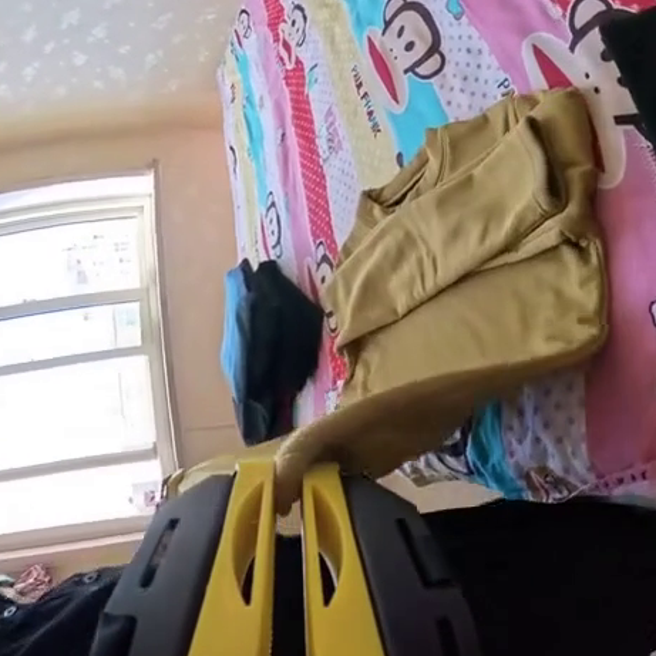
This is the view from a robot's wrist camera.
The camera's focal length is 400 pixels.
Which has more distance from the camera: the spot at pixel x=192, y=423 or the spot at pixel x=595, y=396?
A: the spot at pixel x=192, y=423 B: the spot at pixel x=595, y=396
A: the spot at pixel x=192, y=423
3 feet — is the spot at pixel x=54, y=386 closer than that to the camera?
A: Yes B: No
B: No
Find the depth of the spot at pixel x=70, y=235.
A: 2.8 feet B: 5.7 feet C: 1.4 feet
B: 5.7 feet
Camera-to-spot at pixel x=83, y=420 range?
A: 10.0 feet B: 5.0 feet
B: 5.0 feet
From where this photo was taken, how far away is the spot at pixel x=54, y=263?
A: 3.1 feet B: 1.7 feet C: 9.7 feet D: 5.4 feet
D: 5.4 feet
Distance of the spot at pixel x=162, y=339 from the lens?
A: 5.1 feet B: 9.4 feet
A: 5.1 feet
